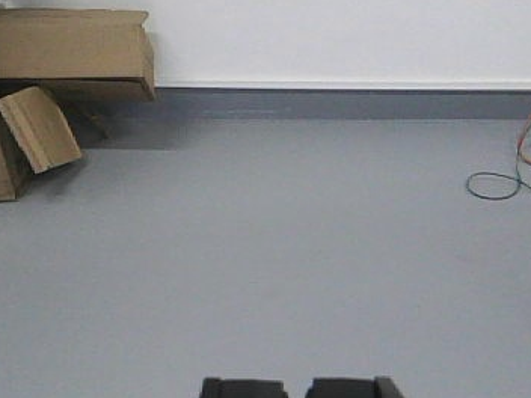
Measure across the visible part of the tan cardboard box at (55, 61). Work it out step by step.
Real size ≈ 26.0 cm
Endpoints: (55, 9), (55, 97)
Size in pixels = 97 − 9 = 88 px
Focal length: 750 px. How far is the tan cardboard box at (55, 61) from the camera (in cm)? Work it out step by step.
Depth = focal length × real size ÷ size in pixels = 750 × 26.0 ÷ 88 = 221.6 cm
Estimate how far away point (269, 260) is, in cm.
178.8
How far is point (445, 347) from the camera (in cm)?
153.5
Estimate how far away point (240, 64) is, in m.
2.394
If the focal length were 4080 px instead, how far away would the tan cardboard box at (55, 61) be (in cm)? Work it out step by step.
Depth = focal length × real size ÷ size in pixels = 4080 × 26.0 ÷ 88 = 1205.5 cm
